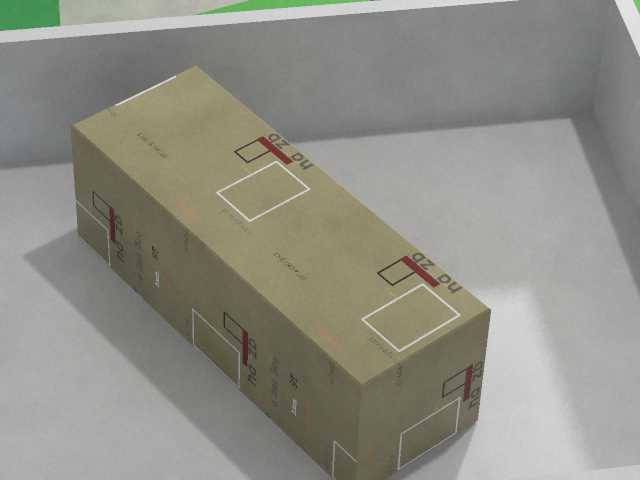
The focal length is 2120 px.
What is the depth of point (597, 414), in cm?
90.2
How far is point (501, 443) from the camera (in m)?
0.89
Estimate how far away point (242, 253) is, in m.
0.87
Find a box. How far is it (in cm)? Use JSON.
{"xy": [280, 277], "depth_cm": 85.9}
